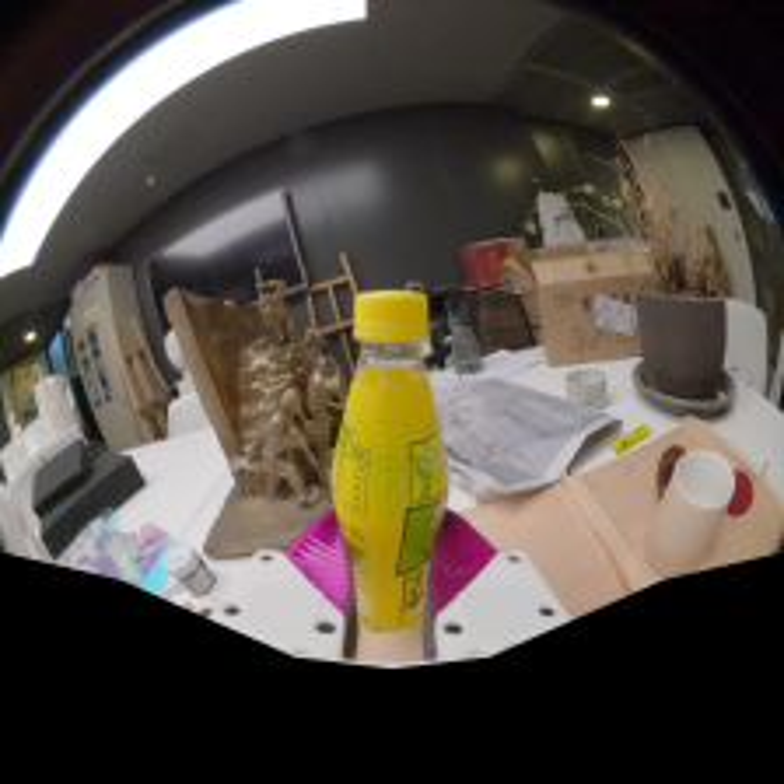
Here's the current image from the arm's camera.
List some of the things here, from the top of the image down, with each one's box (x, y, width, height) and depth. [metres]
- red box: [462, 238, 56, 49]; 1.775 m
- wooden easel: [304, 252, 53, 122]; 2.178 m
- cardboard box: [532, 252, 122, 116]; 0.626 m
- bronze relief sculpture: [164, 270, 182, 290]; 0.491 m
- wooden easel: [112, 318, 63, 123]; 1.996 m
- small white jar: [567, 371, 39, 39]; 0.462 m
- newspaper: [434, 378, 186, 122]; 0.485 m
- small white jar: [164, 542, 53, 53]; 0.268 m

